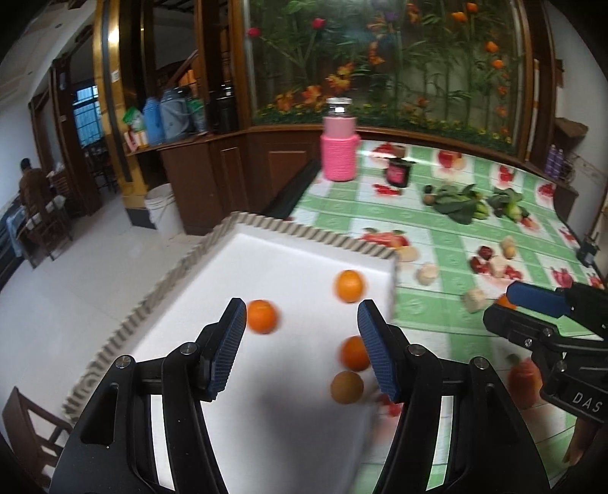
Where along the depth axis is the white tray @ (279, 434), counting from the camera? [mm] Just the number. 137
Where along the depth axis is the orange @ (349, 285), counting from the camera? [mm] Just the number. 231
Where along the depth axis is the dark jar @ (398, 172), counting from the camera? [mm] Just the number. 463
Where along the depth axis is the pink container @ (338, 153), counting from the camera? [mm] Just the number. 463
